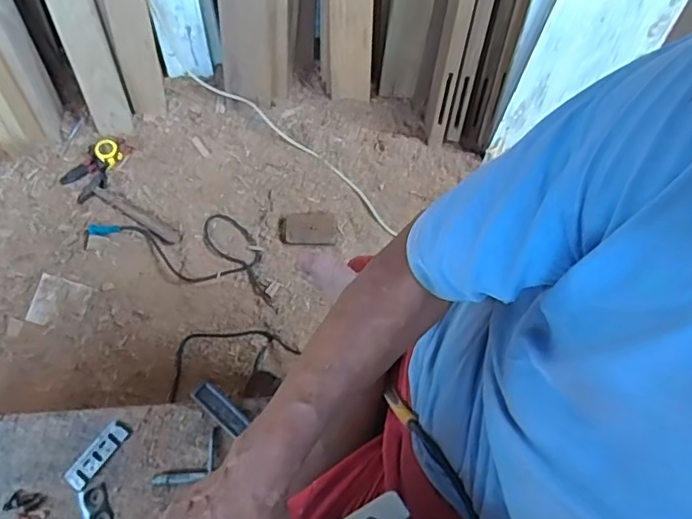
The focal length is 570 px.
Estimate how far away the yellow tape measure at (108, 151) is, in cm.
148.8
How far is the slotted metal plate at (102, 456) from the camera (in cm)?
66.5
